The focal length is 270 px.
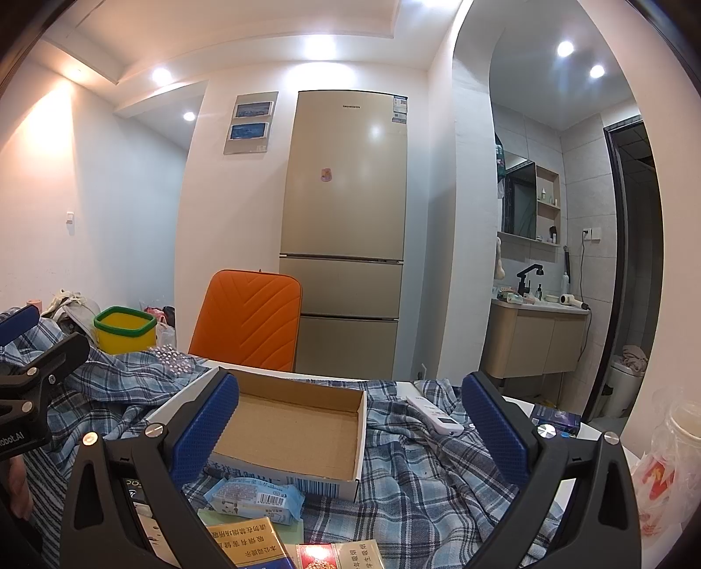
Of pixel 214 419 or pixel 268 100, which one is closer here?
pixel 214 419

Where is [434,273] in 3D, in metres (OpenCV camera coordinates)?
(0.464, -0.120, 1.438)

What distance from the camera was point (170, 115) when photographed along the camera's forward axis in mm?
1854

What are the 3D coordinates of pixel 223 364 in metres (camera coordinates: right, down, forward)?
(-0.262, 0.143, 0.500)

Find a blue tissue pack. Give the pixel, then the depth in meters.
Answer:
(255, 498), 0.163 meters

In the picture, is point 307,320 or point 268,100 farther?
point 268,100

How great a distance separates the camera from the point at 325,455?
279mm

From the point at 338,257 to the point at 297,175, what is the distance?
1.301 ft

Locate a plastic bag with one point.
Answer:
(670, 463)

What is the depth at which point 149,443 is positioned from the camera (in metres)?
0.052

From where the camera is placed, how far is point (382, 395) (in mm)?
449

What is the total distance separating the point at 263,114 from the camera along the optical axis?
1463 mm

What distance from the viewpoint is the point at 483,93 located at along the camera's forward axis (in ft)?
3.435

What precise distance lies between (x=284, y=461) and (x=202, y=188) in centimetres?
182.6

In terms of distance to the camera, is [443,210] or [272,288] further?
[443,210]

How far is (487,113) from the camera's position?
1.071m

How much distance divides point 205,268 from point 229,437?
1.598 meters

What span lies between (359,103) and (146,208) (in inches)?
109.81

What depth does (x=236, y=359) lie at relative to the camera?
699 mm
